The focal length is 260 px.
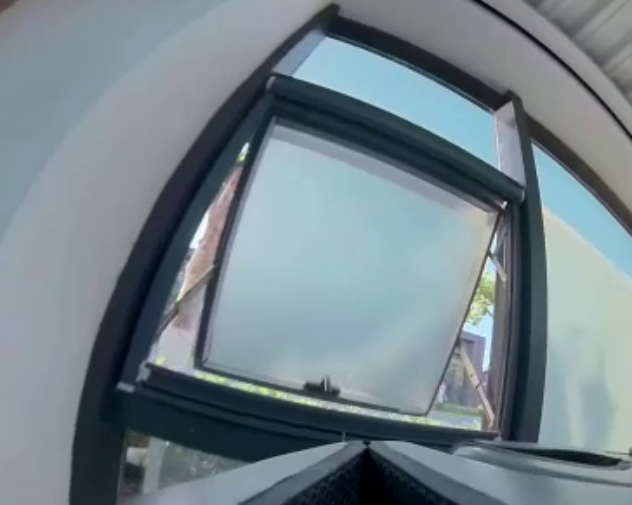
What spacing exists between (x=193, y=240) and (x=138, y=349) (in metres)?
0.23

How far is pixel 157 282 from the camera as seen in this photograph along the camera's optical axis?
46.3 centimetres

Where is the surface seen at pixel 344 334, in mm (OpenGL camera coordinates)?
(86, -253, -788)

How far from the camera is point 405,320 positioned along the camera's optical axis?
796 millimetres

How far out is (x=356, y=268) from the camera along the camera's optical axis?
80.1 centimetres

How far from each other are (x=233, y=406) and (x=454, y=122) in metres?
1.23

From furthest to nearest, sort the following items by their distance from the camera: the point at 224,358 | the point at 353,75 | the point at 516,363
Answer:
the point at 353,75 > the point at 224,358 > the point at 516,363

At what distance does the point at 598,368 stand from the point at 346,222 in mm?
1156

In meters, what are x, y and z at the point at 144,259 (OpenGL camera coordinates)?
(-0.315, -0.001, -0.461)

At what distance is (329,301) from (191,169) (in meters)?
0.51

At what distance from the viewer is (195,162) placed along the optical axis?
0.56 meters

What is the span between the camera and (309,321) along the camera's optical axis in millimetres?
786

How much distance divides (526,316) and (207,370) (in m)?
0.93

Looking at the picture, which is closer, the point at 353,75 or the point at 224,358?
the point at 224,358

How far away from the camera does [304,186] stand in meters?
0.80

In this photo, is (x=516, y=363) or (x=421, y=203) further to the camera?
(x=421, y=203)

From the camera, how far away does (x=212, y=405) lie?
39.1 centimetres

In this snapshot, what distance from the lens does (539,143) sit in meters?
1.05

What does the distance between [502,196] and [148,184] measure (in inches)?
36.45

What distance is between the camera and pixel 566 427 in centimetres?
50.5

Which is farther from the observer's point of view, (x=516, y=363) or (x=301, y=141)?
(x=301, y=141)

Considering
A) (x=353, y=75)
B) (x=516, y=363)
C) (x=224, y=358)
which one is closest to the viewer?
(x=516, y=363)

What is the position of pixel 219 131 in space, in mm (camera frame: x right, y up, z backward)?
(-223, 282, -600)
